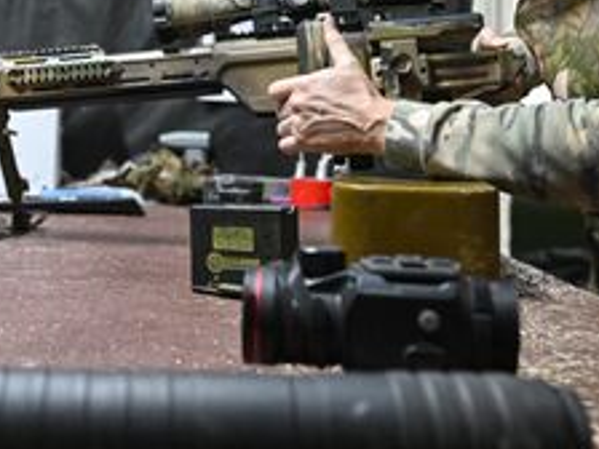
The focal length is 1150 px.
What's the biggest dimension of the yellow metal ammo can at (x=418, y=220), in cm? 15.7 cm
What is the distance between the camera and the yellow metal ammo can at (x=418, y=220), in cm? 107.8 cm
